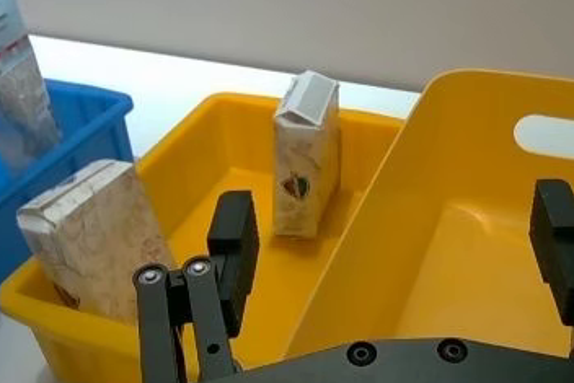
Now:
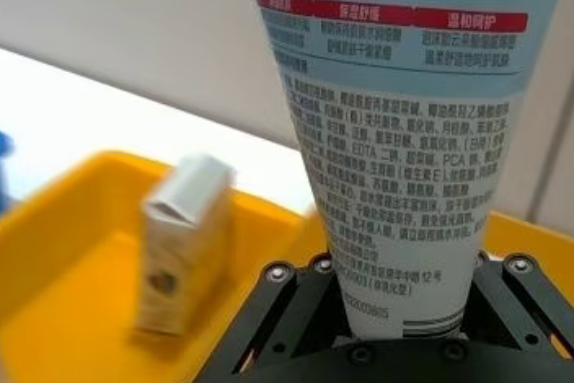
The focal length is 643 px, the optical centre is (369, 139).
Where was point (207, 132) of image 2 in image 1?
[287, 79]
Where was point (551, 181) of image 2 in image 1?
out of view
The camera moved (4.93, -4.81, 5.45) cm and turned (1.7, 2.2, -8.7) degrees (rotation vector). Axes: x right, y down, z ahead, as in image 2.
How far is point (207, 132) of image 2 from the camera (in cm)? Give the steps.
Match in image 1: (287, 79)
Lens distortion: small
With the camera's turn undone = (287, 79) rotated by (-1.7, -2.2, 8.7) degrees = (271, 84)
Shift in x = 271 - 207 = 64 px
Pixels from centre = 271 - 369 = -98 px
Depth = (focal length · move right - pixels from centre · move ahead) / shift = (643 · 4.93 - (-98) · 5.45) / 64 = (3169.99 - (-534.1)) / 64 = 3704.09 / 64 = 57.9 cm
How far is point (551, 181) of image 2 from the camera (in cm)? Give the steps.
Match in image 1: out of view, so can't triangulate
Estimated depth ≈ 47.2 cm
